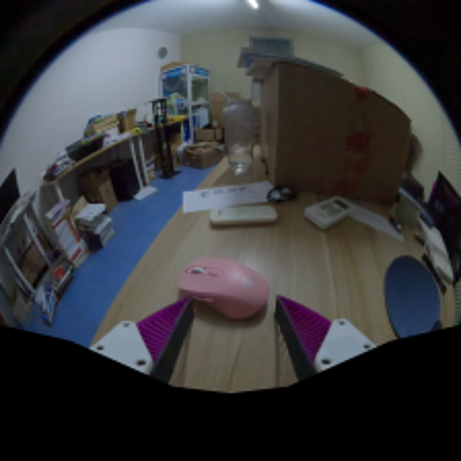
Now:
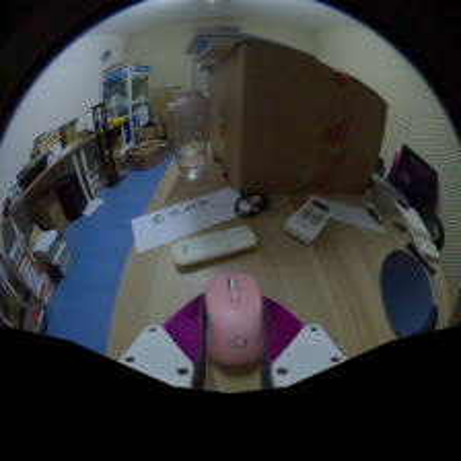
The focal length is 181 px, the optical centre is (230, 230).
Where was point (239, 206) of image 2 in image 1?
[271, 194]
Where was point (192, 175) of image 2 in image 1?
[239, 169]
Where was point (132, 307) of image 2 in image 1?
[167, 245]
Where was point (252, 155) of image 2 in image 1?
[285, 154]
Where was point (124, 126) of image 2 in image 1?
[184, 124]
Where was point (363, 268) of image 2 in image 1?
[369, 260]
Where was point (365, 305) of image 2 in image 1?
[364, 290]
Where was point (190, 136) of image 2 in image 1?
[239, 138]
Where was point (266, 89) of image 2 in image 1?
[296, 101]
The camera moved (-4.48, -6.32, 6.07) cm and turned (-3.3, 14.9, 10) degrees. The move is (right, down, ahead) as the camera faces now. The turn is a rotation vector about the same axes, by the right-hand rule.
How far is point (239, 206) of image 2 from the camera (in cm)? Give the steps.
Same point in image 1: (271, 194)
Lens distortion: small
Corrected for the turn = (271, 194) rotated by (3.3, -14.9, -10) degrees = (216, 181)
Disparity in y = 181 − 206 = -25 px
Pixels from centre = 181 − 230 = -49 px
Depth = (focal length × move down − pixels from centre × move ahead) / disparity = (181 × (-6.32) − (-49) × 6.07) / (-25) = (-1143.92 − (-297.43)) / (-25) = -846.49 / (-25) = 33.9 cm
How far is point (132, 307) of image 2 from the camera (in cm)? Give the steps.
Same point in image 1: (167, 245)
Lens distortion: too large to triangulate
Depth by eye ≈ 18.6 cm
